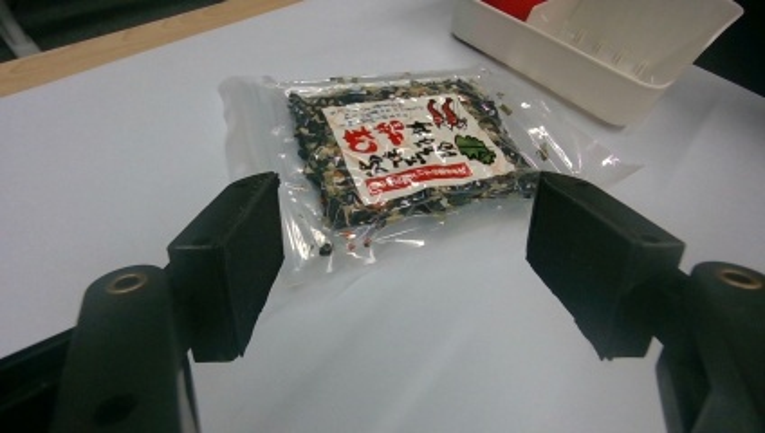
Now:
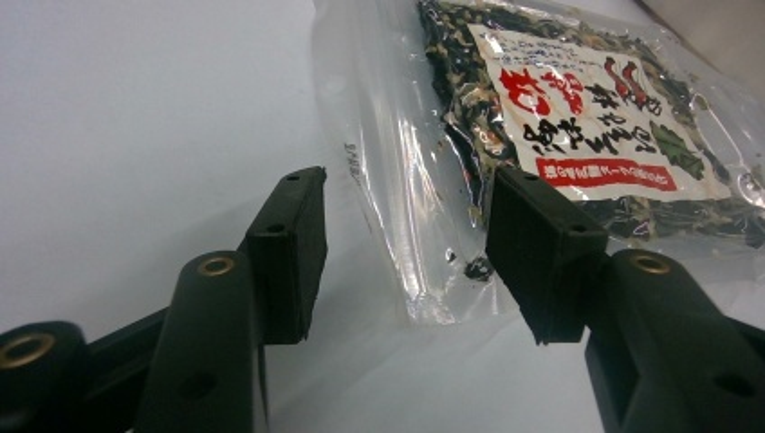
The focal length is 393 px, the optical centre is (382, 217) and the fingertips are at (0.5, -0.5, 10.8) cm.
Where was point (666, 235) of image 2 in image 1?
[463, 205]
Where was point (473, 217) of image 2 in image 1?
[323, 223]
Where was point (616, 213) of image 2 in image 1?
[417, 200]
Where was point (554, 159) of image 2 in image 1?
[379, 177]
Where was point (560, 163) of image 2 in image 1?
[382, 178]
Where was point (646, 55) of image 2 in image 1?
[464, 89]
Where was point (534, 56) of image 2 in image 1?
[370, 116]
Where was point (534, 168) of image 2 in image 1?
[365, 185]
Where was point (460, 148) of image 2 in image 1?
[316, 186]
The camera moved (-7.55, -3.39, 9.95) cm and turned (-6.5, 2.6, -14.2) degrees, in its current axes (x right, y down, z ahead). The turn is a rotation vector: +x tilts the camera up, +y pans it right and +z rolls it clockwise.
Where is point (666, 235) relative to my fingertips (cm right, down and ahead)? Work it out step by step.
Match in image 1: (463, 205)
Lens distortion: small
With the camera's turn undone = (463, 205) rotated by (6.5, -2.6, 14.2) degrees = (451, 179)
Shift in x = 451 − 666 = -215 px
Pixels from centre = 451 − 382 = 69 px
Depth = (focal length × move right − pixels from centre × move ahead) ÷ shift = (393 × (-7.55) − 69 × 9.95) ÷ (-215) = (-2967.15 − 686.55) ÷ (-215) = -3653.7 ÷ (-215) = 17.0 cm
Right of the camera = (x − centre x) × depth ÷ focal length = (666 − 382) × 17.0 ÷ 393 = 12.3 cm
Down from the camera = (y − centre y) × depth ÷ focal length = (235 − 217) × 17.0 ÷ 393 = 0.8 cm
Offset = (right, down, depth) − fingertips = (12.3, 0.8, 17.0) − (0.5, -0.5, 10.8) = (11.8, 1.3, 6.2) cm
Is that point where the fingertips would close? no
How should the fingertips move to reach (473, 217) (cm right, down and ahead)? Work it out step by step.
Match in image 1: (323, 223)
Lens distortion: small
With the camera's turn undone = (323, 223) rotated by (6.5, -2.6, 14.2) degrees = (310, 161)
Shift in x = 310 − 473 = -163 px
Pixels from centre = 310 − 382 = -72 px
Depth = (focal length × move right − pixels from centre × move ahead) ÷ shift = (393 × (-7.55) − (-72) × 9.95) ÷ (-163) = (-2967.15 − (-716.4)) ÷ (-163) = -2250.75 ÷ (-163) = 13.8 cm
Right of the camera = (x − centre x) × depth ÷ focal length = (473 − 382) × 13.8 ÷ 393 = 3.2 cm
Down from the camera = (y − centre y) × depth ÷ focal length = (217 − 217) × 13.8 ÷ 393 = 0.0 cm
Offset = (right, down, depth) − fingertips = (3.2, 0.0, 13.8) − (0.5, -0.5, 10.8) = (2.7, 0.5, 3.0) cm
Is that point where the fingertips would close? no
